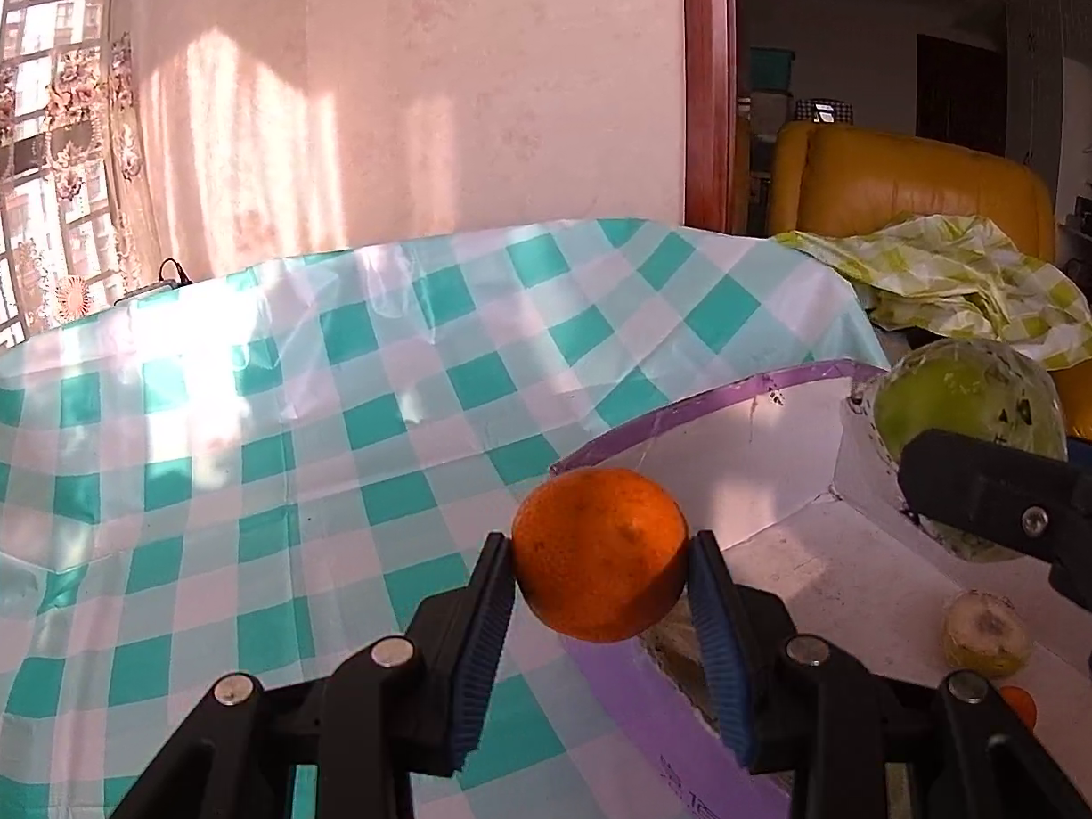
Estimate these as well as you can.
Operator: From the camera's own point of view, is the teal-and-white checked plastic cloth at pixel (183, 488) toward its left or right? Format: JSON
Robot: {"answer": "left"}
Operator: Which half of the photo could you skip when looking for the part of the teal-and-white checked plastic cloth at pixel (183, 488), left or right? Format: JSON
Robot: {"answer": "right"}
